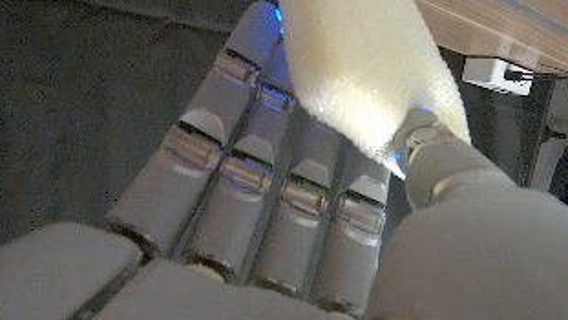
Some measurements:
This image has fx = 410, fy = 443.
What's the distance from my viewpoint to the spot at pixel x=26, y=8? Round it.
49 cm
The spot at pixel x=545, y=44 or the spot at pixel x=517, y=163: which one is farther away from the camera?
the spot at pixel x=517, y=163
Tell me the distance from the viewpoint to the spot at pixel x=86, y=50. Round it.
52 cm
How far is the spot at pixel x=77, y=161 from me, looking through this camera? Round it.
54 cm
distance camera the spot at pixel x=126, y=110
Round it.
55 cm
